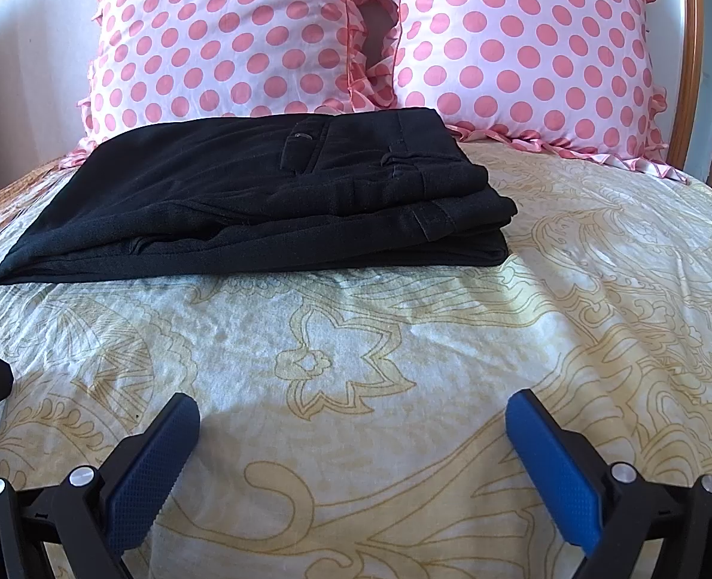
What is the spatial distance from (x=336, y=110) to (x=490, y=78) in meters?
0.180

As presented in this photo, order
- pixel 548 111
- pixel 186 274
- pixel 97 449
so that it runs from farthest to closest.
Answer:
pixel 548 111, pixel 186 274, pixel 97 449

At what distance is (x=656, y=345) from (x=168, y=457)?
0.612 ft

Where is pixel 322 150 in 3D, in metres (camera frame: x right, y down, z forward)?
(-0.022, -0.091, 0.230)

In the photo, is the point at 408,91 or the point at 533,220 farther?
the point at 408,91

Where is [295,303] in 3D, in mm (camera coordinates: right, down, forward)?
(-25, 6, 153)

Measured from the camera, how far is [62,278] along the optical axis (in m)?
0.167

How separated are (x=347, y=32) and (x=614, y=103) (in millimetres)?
342

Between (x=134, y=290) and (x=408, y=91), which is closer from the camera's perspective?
(x=134, y=290)

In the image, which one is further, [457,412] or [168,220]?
[168,220]

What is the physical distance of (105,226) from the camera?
0.514ft

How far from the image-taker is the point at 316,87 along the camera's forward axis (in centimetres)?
38.7

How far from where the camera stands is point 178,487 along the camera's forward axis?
0.087 metres

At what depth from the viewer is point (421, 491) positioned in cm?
8.8

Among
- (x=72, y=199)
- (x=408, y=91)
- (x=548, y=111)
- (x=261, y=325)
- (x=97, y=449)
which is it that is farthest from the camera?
(x=408, y=91)

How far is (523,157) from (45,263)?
0.415m

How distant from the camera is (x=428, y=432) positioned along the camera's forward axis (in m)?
0.104

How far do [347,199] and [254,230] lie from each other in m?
0.043

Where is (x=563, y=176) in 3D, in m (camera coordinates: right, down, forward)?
(0.194, -0.105, 0.294)

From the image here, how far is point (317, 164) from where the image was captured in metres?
0.215

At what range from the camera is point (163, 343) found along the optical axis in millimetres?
132

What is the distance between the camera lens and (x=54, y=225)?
19.2cm

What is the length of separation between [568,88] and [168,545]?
49.0cm
